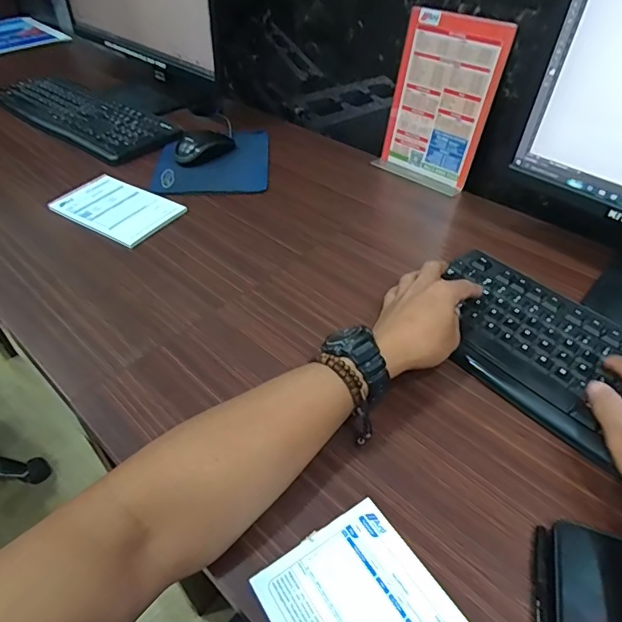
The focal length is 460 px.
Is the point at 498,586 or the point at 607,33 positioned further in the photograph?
the point at 607,33

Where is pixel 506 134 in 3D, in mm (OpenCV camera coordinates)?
(275, -248, 664)

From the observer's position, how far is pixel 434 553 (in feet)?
1.08

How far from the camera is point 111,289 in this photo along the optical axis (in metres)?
0.56

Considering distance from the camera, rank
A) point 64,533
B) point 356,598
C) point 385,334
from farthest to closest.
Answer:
point 385,334, point 356,598, point 64,533

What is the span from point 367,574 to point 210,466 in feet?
0.44

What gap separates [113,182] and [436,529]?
0.64 metres

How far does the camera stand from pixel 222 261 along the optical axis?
0.63 m

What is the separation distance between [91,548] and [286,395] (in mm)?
154

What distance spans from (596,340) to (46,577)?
1.599 ft

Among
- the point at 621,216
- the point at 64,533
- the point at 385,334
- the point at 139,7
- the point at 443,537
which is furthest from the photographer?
the point at 139,7

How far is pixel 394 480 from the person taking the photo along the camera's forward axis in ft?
1.22

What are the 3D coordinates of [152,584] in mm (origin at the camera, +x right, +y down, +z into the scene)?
(-98, 169, 274)

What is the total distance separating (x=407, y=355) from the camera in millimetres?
380

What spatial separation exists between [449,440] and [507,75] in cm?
49.2

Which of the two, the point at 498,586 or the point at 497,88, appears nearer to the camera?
the point at 498,586

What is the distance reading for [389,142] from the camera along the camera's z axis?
752 mm

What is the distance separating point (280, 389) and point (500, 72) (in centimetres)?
53.4

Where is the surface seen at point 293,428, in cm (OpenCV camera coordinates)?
(-1.3, 8.5, 32.9)

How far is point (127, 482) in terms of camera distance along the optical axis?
286mm

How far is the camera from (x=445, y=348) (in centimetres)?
40.5

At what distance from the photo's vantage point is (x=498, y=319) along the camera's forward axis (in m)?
0.48
